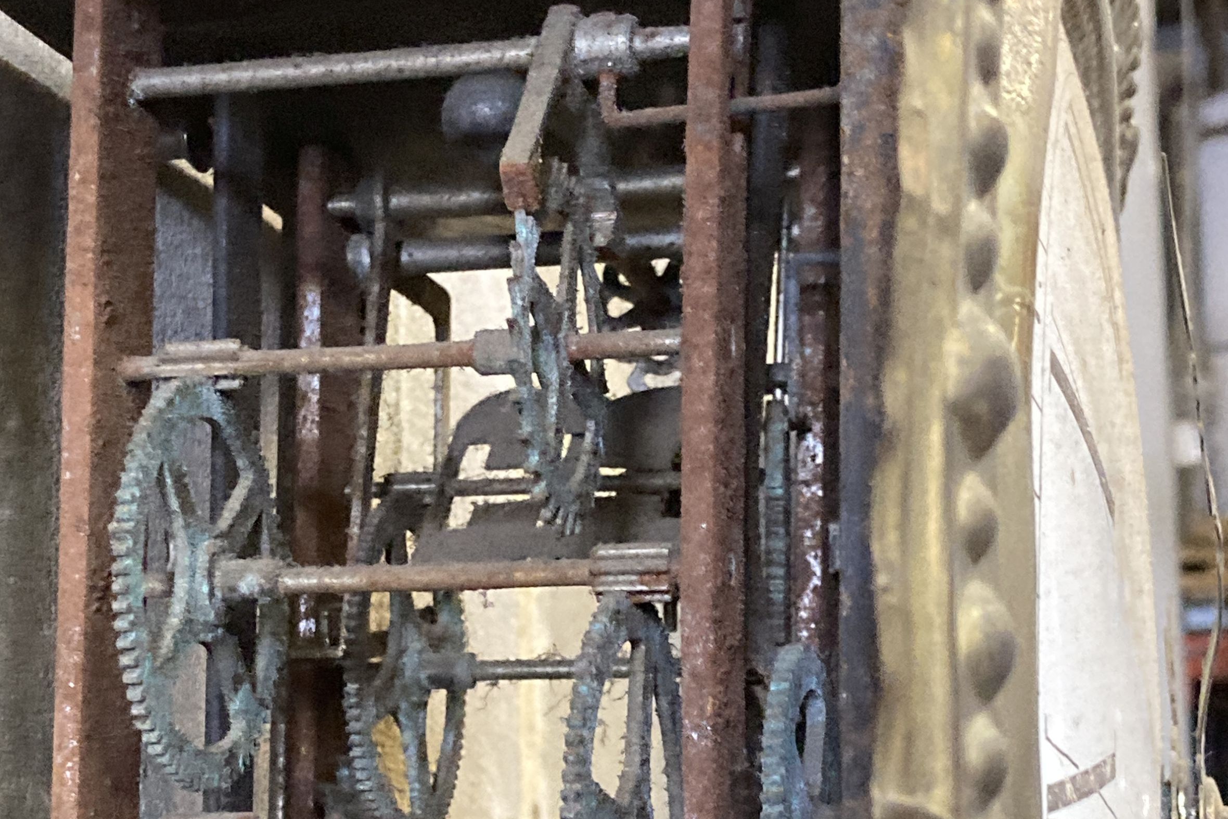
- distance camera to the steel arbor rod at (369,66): 17.5 inches
